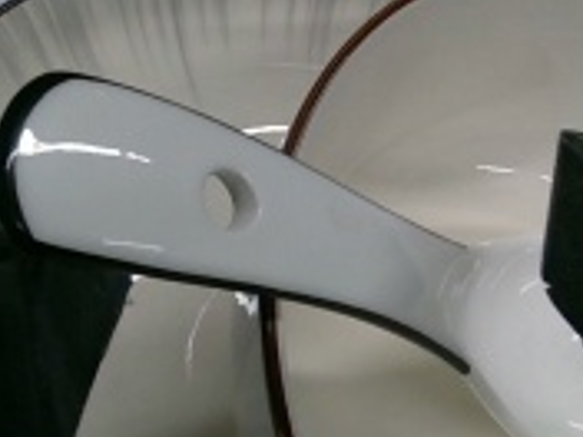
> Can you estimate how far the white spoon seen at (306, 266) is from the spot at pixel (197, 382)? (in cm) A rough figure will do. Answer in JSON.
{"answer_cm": 7}
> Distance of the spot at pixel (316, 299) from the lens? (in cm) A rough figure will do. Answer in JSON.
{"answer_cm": 8}
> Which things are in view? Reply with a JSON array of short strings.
["white spoon-like utensil with a dark edge", "pale dish with a brown rim", "another pale shiny dish or surface", "dark gripper fingers"]
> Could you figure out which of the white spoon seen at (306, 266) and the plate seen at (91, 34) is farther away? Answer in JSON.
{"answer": "plate"}
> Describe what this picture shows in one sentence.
A glossy white spoon-like utensil with a dark edge and a hole in its handle is seen close up above pale, shiny dishes, one with a brown rim, with dark gripper parts at the sides.
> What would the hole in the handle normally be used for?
Hanging the utensil up
